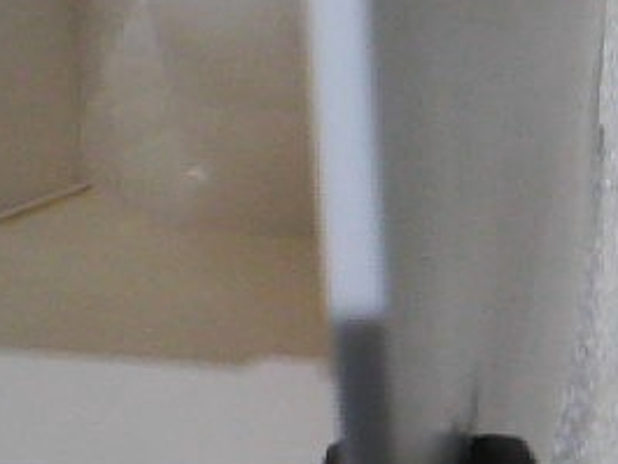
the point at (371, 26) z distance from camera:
7.4 centimetres
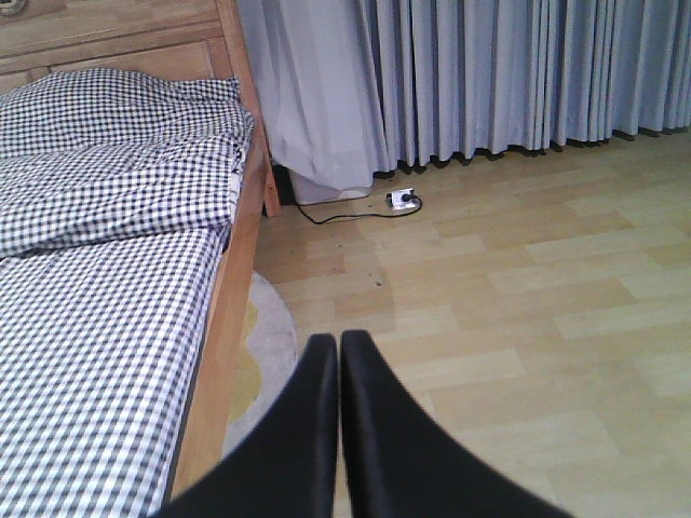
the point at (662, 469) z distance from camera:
106.1 centimetres
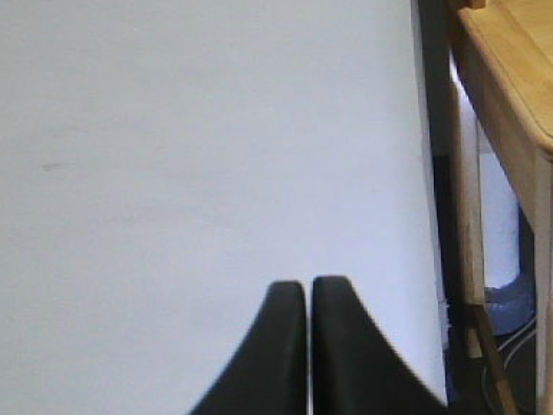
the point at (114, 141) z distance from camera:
85.7 centimetres
